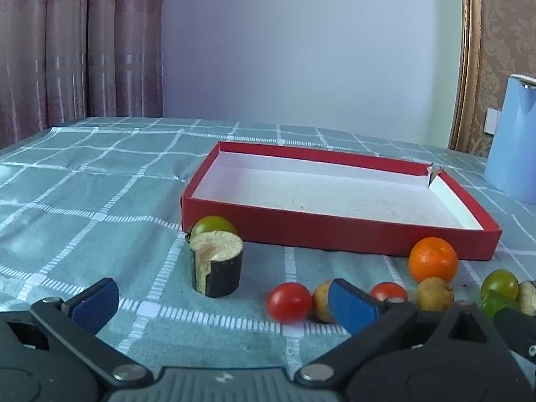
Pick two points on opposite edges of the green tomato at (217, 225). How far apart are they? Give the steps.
Actual span ≈ 2.9 cm
Endpoints: (192, 227), (231, 224)
Apparent span = √((231 - 192)² + (227 - 224)²) = 39 px
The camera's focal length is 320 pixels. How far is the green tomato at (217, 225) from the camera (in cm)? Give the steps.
Distance from the camera = focal length · actual span / apparent span = 320 · 2.9 / 39 = 23.8 cm
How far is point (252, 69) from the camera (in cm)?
119.5
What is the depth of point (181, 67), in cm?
130.1
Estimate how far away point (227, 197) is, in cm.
34.1
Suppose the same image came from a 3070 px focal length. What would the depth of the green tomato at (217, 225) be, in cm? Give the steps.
Distance from the camera = focal length · actual span / apparent span = 3070 · 2.9 / 39 = 228.3 cm
